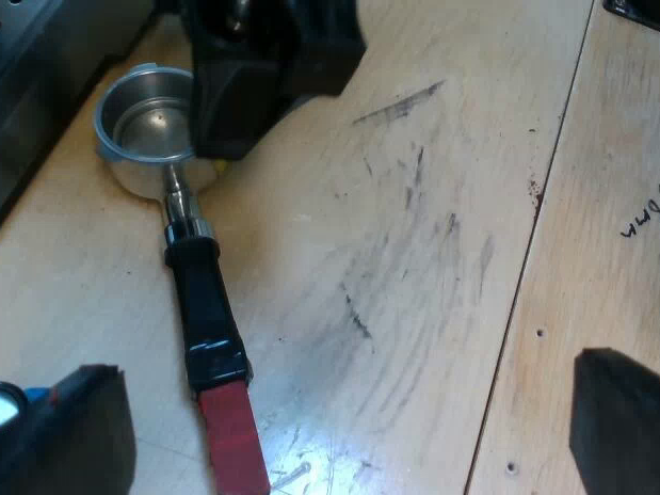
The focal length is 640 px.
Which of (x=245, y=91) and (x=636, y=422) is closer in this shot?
(x=636, y=422)

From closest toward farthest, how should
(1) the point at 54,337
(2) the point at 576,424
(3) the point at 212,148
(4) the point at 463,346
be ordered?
1. (2) the point at 576,424
2. (3) the point at 212,148
3. (1) the point at 54,337
4. (4) the point at 463,346

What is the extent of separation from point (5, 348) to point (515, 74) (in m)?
0.323

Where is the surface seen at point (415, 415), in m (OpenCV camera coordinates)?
(0.040, 0.079, 0.300)

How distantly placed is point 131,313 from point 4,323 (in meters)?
0.054

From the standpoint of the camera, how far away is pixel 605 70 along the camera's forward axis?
16.52 inches

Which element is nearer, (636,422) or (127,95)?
(636,422)

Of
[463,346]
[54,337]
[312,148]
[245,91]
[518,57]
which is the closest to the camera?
[245,91]

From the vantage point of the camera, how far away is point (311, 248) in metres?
0.333

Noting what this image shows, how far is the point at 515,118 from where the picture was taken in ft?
1.280

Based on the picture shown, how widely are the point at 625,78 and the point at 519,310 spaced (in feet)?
0.620

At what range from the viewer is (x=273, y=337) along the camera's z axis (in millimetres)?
308

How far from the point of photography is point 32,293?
301mm

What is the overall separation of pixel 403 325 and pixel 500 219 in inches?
3.43

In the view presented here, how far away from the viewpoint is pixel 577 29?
1.424 feet

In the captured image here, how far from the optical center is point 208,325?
0.278 meters

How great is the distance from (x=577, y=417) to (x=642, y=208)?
0.293m

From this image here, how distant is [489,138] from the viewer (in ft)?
1.250

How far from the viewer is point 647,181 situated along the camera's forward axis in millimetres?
382

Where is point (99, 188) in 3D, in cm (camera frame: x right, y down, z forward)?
(-11.6, -3.0, 33.1)

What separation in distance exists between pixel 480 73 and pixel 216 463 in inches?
11.01

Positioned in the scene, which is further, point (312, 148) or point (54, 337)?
point (312, 148)

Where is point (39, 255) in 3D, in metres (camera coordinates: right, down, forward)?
(-0.137, 0.004, 0.310)
